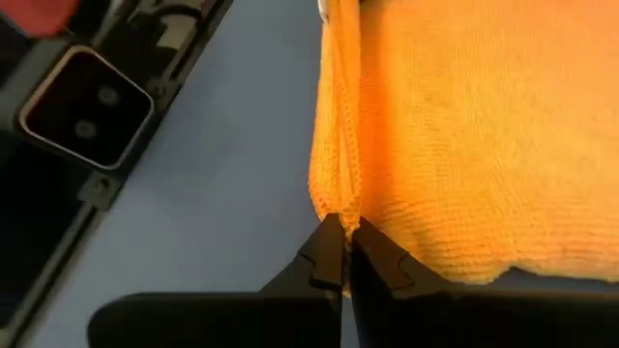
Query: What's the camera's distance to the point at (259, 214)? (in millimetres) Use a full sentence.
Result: The point at (259, 214) sits 133 millimetres from the camera.
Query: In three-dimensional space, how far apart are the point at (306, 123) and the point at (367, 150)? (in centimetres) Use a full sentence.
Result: As the crow flies, the point at (306, 123) to the point at (367, 150) is 3.2 centimetres.
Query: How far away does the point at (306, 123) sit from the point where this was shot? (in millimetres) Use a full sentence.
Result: Measured from the camera, the point at (306, 123) is 142 millimetres away.
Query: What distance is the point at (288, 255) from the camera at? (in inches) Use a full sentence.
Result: From the lens, the point at (288, 255) is about 4.9 inches away.
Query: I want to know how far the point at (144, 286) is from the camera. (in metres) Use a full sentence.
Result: In camera coordinates, the point at (144, 286) has a depth of 0.137 metres.
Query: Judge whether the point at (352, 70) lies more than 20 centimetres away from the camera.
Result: no
